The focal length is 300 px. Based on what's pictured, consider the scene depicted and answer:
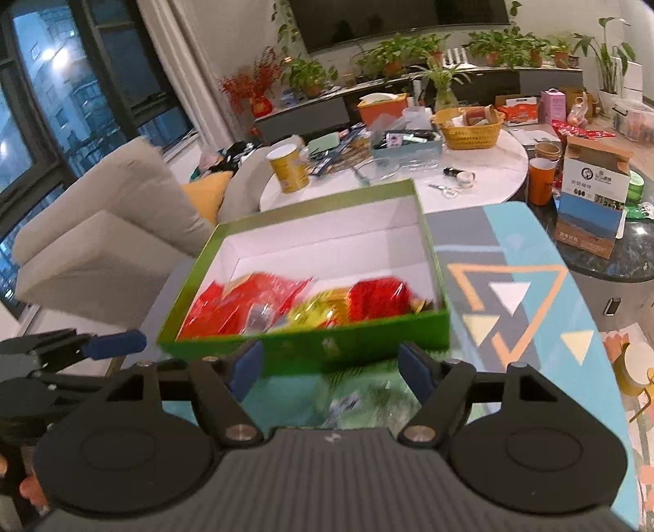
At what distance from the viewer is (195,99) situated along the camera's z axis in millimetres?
1729

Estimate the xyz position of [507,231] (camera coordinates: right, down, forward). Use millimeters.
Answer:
(212, -49, 318)

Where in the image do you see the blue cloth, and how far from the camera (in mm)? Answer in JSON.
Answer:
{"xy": [527, 229], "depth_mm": 308}

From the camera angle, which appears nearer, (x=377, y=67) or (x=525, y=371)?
(x=525, y=371)

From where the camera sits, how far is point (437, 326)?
0.201m

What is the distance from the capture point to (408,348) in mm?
116

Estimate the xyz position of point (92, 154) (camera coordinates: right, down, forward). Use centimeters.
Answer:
(-126.1, -62.6, 115.9)

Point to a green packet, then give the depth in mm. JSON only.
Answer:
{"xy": [359, 399], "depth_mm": 185}

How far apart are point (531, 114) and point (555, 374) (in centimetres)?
219.2

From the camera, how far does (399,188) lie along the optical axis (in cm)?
34.6

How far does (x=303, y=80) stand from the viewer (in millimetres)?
1811

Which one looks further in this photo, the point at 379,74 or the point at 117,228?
the point at 379,74

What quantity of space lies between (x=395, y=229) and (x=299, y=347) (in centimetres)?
21.5

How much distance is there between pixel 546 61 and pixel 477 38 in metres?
0.576

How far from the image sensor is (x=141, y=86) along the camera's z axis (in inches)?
55.95

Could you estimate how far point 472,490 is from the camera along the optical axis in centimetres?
3.8

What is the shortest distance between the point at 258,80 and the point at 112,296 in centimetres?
197.6

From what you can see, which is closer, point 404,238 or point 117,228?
point 404,238

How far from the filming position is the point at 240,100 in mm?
1967
